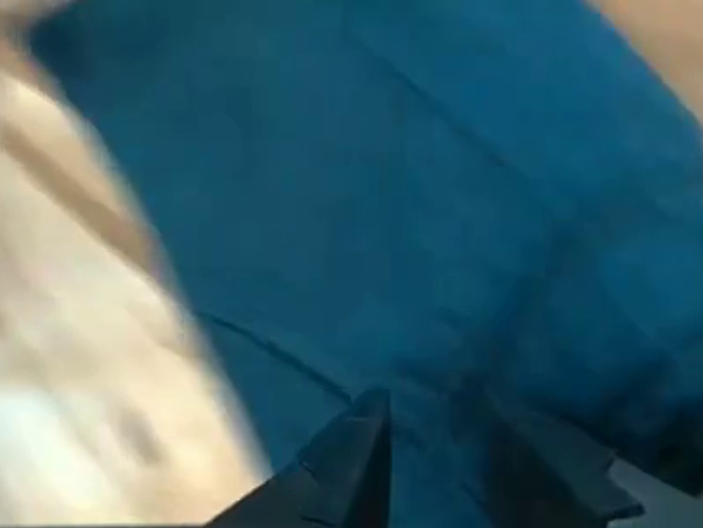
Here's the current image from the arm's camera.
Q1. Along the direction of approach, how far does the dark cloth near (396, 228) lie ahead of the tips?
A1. 7.0 centimetres.

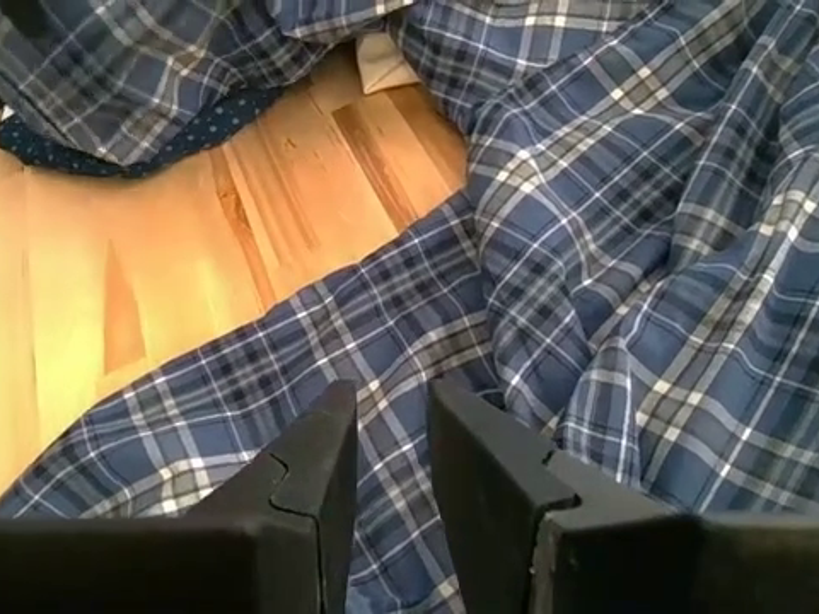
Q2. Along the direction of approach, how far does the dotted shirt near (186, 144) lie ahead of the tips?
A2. 35.8 centimetres.

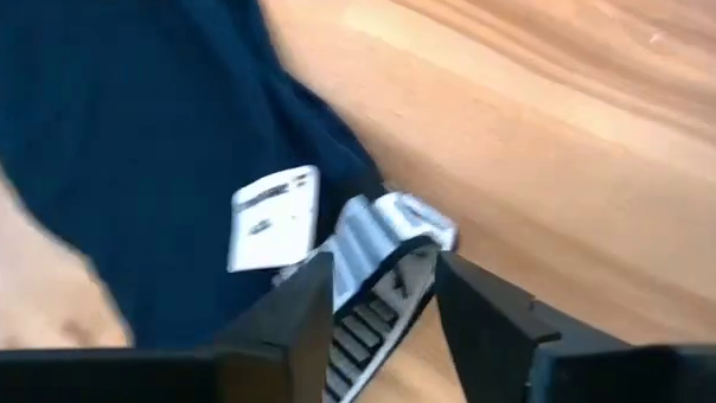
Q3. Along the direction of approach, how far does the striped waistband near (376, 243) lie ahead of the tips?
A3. 2.8 centimetres.

